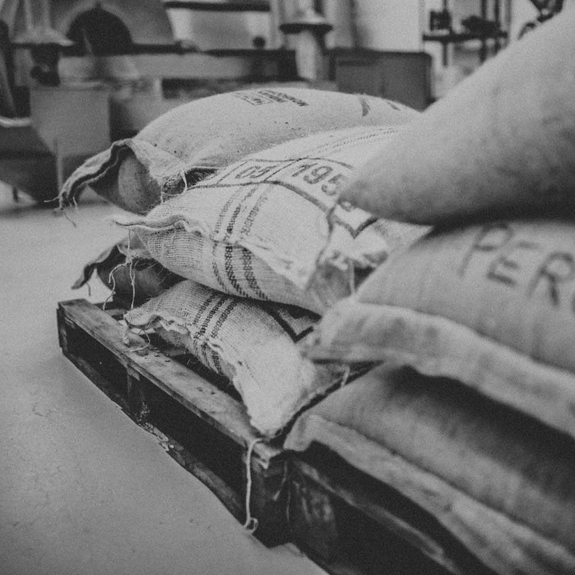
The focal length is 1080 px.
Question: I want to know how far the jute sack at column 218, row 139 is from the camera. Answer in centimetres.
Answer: 237.0 centimetres.

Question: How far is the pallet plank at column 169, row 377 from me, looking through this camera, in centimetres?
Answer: 212.2 centimetres.

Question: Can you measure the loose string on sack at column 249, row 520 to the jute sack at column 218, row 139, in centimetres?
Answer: 89.3 centimetres.

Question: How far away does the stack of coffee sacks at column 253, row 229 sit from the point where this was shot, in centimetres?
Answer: 196.7 centimetres.

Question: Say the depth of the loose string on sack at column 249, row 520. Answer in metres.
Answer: 1.847 metres.

